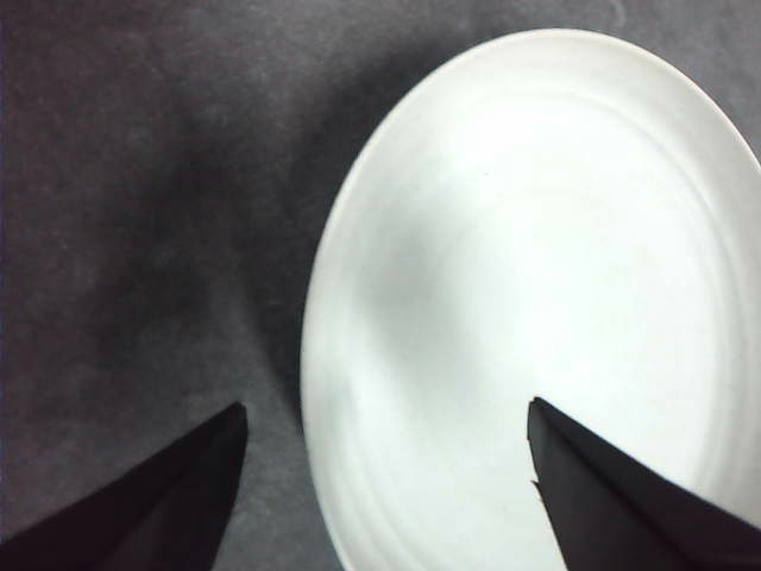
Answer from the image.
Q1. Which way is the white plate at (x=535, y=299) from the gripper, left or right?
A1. right

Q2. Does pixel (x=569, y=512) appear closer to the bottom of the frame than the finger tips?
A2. yes

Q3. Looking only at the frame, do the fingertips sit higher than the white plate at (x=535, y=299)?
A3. no

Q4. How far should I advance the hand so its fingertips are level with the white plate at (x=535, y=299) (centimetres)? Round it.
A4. 7

